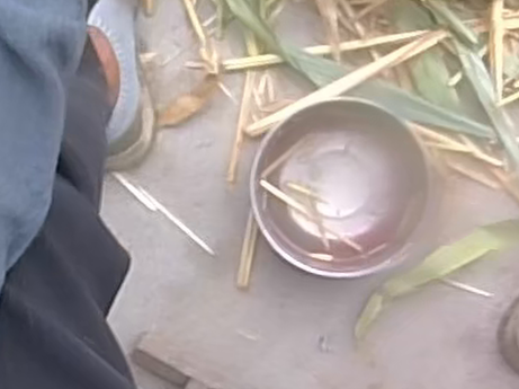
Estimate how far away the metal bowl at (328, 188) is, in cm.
80.2
